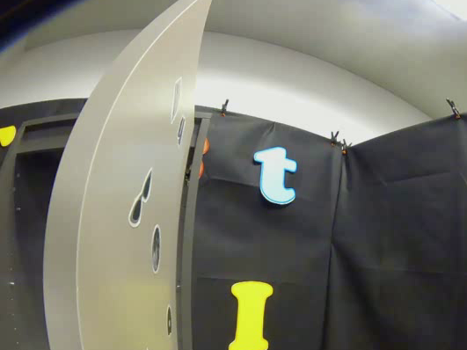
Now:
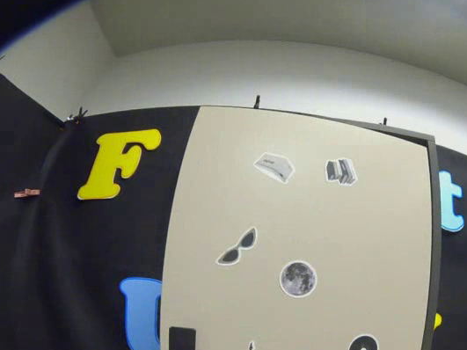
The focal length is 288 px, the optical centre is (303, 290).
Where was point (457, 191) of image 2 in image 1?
[291, 166]
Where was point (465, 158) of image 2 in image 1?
[308, 135]
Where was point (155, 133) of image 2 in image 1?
[12, 129]
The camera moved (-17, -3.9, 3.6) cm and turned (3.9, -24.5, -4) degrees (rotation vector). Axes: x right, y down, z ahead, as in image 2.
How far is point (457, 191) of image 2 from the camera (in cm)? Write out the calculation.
Match in image 1: (291, 166)
Lens distortion: too large to triangulate
Depth by eye: about 93.7 cm
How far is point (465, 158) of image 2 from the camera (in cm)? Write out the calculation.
Match in image 1: (308, 135)
Lens distortion: too large to triangulate
Depth by eye: about 96.4 cm
